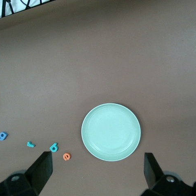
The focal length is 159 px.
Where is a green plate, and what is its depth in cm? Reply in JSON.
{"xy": [111, 131], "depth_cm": 54.6}
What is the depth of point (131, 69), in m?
0.529
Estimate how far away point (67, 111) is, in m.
0.556
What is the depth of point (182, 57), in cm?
51.5
